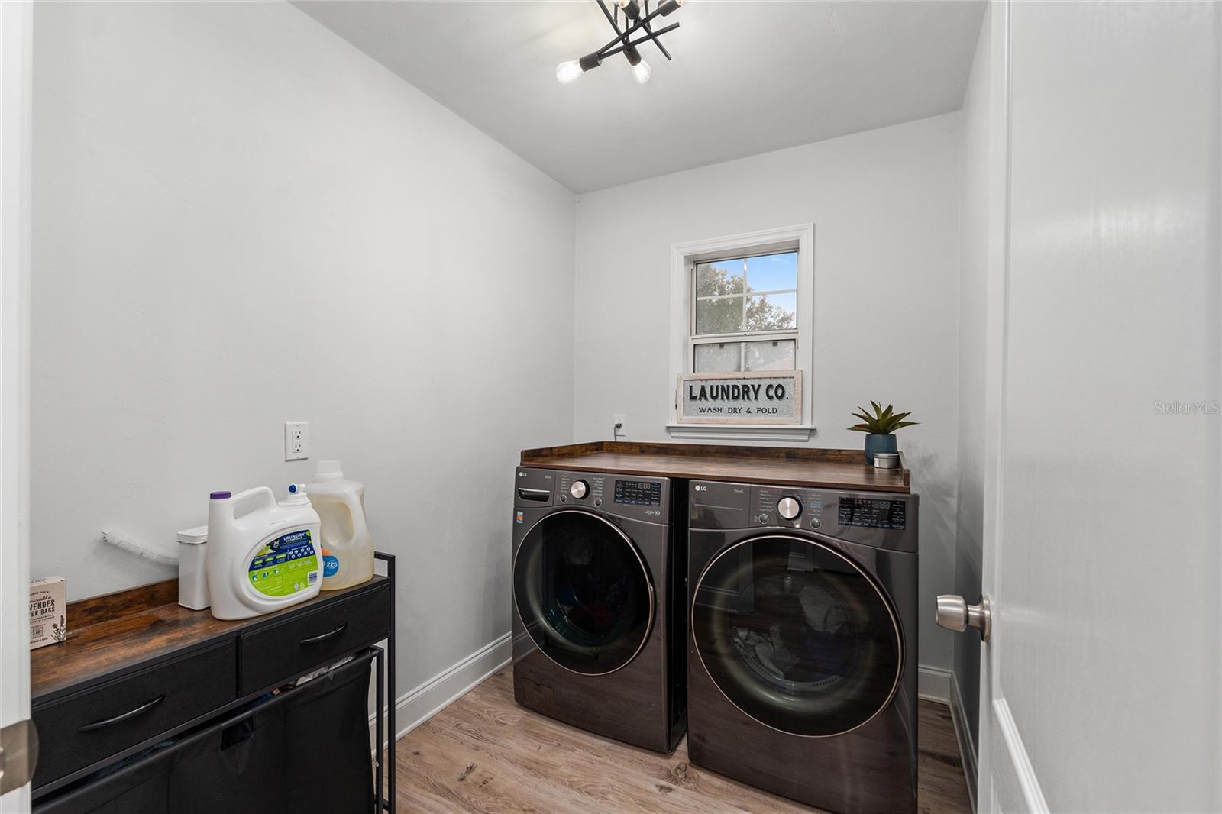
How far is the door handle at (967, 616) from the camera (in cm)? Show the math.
Edges: (936, 618), (991, 618)
True size ≈ 8.1 cm
Apparent size = 991 - 936 = 55 px
Focal length ≈ 510 px
Depth = focal length · true size / apparent size = 510 · 8.1 / 55 = 75.1 cm
